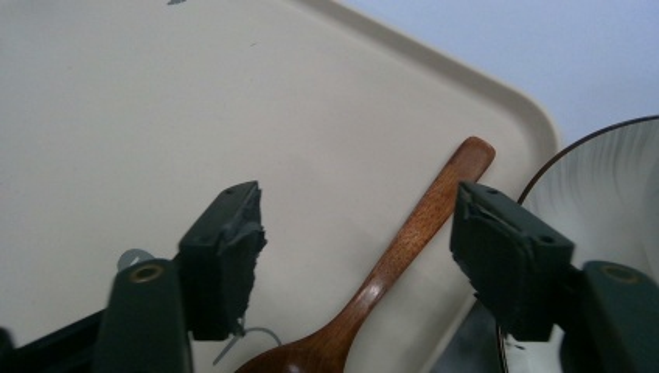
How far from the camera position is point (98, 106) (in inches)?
7.84

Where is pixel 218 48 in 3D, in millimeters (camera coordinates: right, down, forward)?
(-70, -86, 212)

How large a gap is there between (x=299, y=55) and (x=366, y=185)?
0.10m

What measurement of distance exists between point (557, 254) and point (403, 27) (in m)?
0.18

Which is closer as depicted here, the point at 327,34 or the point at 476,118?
the point at 476,118

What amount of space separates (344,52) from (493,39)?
0.294ft

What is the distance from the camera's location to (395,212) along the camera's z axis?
0.16 m

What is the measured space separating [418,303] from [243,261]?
9.0cm

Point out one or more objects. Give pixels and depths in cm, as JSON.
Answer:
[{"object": "wooden spoon", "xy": [404, 249], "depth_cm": 14.1}]

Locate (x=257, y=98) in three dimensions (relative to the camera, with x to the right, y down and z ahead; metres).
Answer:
(-0.041, -0.050, 0.192)

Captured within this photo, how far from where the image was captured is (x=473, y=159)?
15.8cm

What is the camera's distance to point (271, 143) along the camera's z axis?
0.18m

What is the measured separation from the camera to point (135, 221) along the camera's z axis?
0.17m

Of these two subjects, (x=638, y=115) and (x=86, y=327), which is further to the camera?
(x=638, y=115)

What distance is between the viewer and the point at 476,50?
19.8cm

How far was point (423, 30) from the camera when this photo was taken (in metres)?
0.21

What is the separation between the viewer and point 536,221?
0.07m

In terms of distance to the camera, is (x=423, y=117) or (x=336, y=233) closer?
(x=336, y=233)
